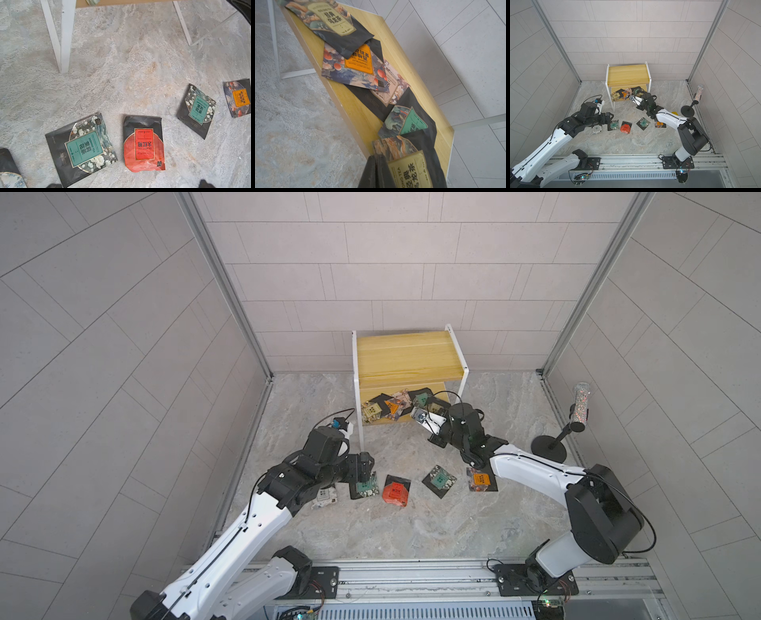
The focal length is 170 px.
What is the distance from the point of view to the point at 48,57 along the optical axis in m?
0.28

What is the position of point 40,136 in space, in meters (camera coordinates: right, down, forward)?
(-0.124, 0.059, 0.258)

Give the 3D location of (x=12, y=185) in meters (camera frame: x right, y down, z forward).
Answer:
(-0.149, 0.114, 0.235)

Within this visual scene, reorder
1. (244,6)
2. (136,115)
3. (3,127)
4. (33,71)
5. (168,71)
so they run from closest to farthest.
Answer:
(244,6), (3,127), (33,71), (136,115), (168,71)

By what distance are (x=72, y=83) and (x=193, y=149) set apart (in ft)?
0.83

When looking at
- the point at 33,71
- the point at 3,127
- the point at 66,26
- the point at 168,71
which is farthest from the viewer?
the point at 168,71

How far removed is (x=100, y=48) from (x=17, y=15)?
0.14m

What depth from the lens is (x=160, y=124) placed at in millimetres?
319

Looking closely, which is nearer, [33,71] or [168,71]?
[33,71]

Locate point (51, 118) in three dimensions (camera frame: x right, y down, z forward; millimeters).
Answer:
(-112, 35, 268)

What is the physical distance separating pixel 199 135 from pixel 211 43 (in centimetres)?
21.2

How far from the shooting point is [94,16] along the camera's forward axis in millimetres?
324

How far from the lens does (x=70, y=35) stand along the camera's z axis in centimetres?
18.6

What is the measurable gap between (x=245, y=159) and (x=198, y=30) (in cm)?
29.2

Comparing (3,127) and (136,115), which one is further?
(136,115)

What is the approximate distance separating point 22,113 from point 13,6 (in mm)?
163

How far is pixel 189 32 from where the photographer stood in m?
0.39

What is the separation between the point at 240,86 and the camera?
408mm

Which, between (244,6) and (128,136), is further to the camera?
(128,136)

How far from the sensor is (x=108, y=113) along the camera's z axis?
0.30 meters

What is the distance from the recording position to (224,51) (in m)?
0.41

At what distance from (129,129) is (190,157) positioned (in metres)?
0.14

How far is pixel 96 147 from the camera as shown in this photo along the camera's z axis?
10.74 inches
